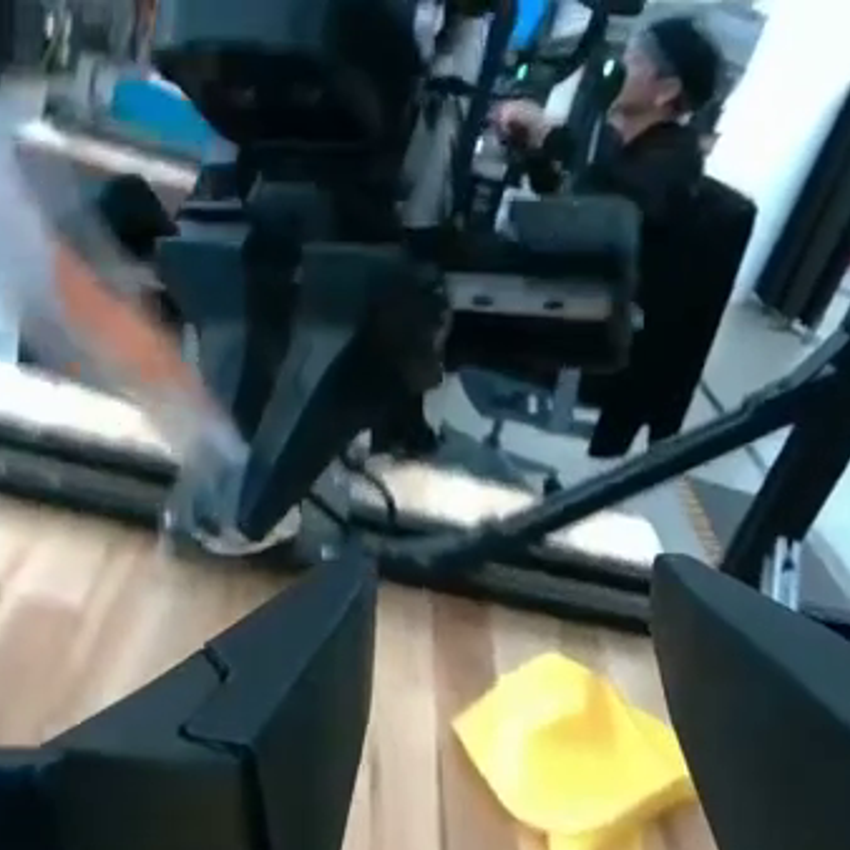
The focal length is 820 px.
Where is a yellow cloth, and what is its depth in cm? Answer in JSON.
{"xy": [579, 763], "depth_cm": 45.9}
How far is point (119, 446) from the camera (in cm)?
61.6
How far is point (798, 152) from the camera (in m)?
5.05
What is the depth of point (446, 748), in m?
0.48
